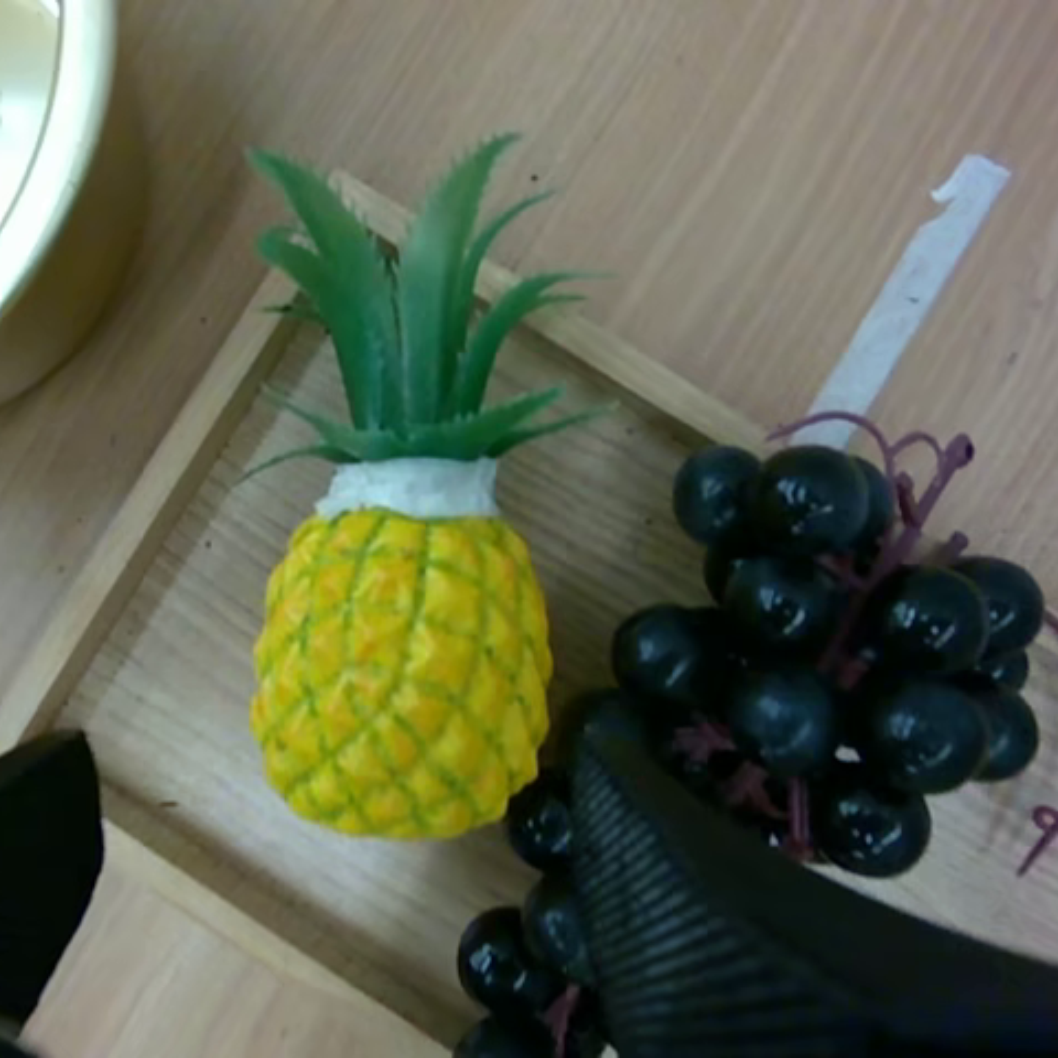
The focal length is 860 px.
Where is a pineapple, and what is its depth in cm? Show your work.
Position in the image: (404, 662)
Edge pixels: (416, 217), (416, 836)
Span in the image = 836 - 217 = 619 px
Actual span ≈ 11.3 cm
Depth = focal length · actual span / span in the image = 860 · 11.3 / 619 = 15.7 cm
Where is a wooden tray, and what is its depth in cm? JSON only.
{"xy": [139, 662], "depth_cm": 20.8}
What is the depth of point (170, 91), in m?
0.218
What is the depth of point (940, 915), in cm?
19.6
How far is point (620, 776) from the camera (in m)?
0.101
